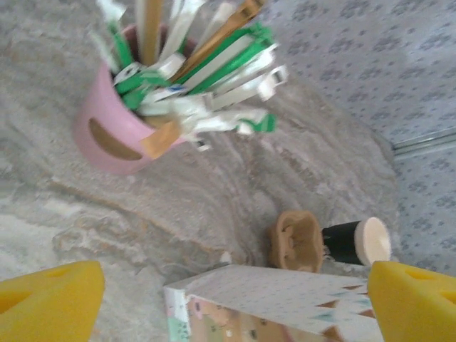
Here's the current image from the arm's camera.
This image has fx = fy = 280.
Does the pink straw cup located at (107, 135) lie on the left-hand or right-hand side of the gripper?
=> left
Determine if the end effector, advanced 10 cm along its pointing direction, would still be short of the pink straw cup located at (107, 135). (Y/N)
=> Y
